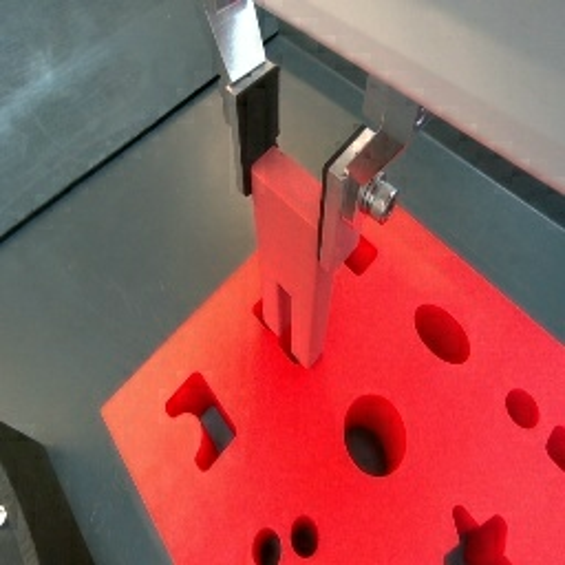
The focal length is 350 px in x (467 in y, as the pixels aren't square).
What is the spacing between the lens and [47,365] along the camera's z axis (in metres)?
0.275

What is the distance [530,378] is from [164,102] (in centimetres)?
39.3

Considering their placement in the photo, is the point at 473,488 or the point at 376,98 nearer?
the point at 376,98

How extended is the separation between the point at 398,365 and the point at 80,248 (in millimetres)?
289

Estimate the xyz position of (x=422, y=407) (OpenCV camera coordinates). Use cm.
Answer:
(8.6, 5.5, 20.1)

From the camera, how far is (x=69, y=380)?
26.9 cm

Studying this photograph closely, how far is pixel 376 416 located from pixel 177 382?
0.415ft

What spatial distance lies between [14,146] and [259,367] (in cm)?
30.4

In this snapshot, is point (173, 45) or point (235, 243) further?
point (173, 45)

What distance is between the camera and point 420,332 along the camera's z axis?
245 millimetres

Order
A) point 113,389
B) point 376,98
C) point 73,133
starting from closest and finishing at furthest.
point 376,98 → point 113,389 → point 73,133

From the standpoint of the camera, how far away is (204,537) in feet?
0.580

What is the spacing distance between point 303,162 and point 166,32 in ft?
0.659

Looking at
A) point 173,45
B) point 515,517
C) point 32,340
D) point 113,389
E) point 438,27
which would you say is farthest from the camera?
point 173,45

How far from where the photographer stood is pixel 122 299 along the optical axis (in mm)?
298

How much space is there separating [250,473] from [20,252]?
28.3 cm

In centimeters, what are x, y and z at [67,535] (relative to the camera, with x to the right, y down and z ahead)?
(-12.7, 11.6, 20.8)

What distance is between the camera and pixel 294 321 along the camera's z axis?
18.7cm

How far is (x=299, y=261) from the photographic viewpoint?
0.152 meters

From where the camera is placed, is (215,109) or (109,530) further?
(215,109)

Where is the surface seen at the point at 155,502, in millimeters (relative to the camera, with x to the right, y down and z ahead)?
(-65, 89, 185)

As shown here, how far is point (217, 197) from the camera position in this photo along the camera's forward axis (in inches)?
13.49

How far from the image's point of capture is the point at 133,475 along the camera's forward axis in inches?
7.54
